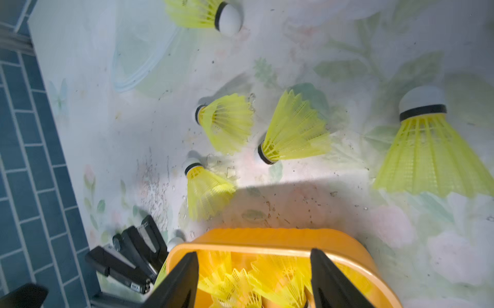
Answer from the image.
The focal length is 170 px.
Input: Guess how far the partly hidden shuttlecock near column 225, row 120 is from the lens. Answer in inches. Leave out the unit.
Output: 8.3
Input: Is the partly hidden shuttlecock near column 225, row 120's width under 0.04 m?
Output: No.
